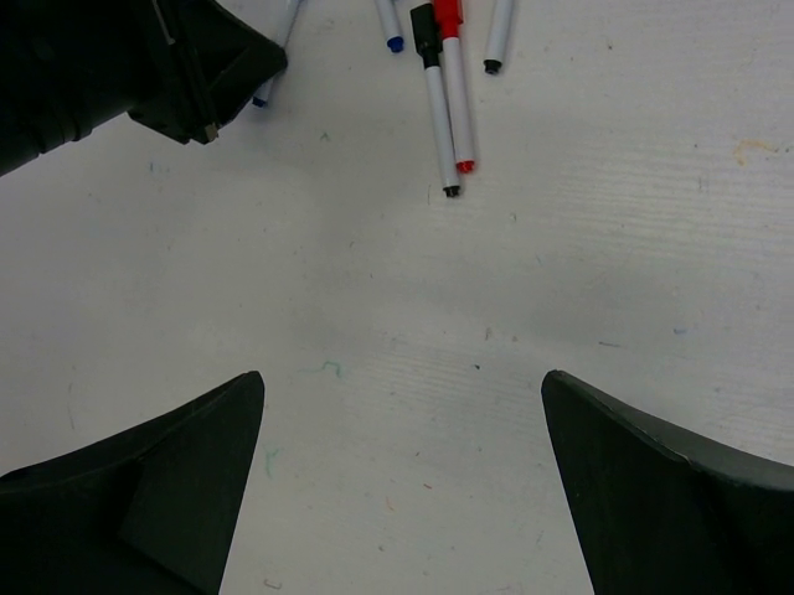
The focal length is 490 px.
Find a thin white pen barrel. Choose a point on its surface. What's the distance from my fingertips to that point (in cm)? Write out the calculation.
Where the fingertips would meet: pixel (402, 363), depth ~ 14.9 cm
Thin white pen barrel: pixel (434, 77), depth ~ 26.5 cm
Ahead = object depth - fingertip depth = 26.5 - 14.9 = 11.6 cm
Right of the fingertips ~ 1.7 cm
Down from the fingertips ~ -14.2 cm
Distance = sqrt(ahead**2 + right**2 + down**2) = sqrt(11.6**2 + 1.7**2 + (-14.2)**2) = 18.4 cm
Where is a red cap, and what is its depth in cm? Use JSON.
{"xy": [450, 19], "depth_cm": 25.8}
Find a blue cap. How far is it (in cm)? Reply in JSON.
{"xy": [395, 44], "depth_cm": 27.5}
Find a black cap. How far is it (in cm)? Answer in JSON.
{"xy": [428, 27], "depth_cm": 26.2}
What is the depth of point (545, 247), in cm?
25.7
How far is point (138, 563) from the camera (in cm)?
8.0
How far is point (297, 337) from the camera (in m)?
0.33
